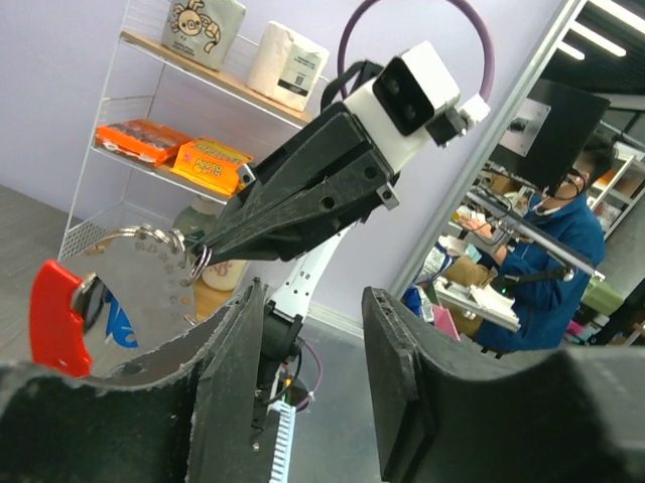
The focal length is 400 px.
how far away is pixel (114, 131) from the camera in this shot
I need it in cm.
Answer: 60.5 centimetres.
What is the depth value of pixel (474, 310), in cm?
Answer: 139.4 centimetres.
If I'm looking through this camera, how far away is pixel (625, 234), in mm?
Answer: 4267 millimetres.
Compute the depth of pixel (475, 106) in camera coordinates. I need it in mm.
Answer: 236 millimetres.
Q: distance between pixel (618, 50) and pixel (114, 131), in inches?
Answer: 190.4 inches.
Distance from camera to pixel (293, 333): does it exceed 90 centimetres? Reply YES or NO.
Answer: NO.
